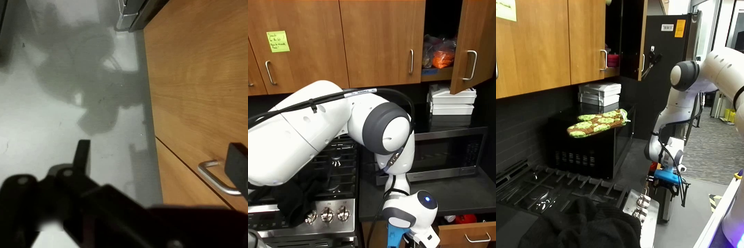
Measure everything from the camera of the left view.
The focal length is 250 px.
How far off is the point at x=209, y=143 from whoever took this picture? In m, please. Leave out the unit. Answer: 0.42
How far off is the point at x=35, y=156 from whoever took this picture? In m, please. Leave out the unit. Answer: 0.98
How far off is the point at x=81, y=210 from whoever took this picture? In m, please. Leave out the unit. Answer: 0.10
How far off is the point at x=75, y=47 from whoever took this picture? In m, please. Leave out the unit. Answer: 0.91
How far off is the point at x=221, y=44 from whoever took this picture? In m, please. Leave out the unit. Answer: 0.33
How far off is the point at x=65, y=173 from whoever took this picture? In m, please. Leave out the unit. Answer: 0.11
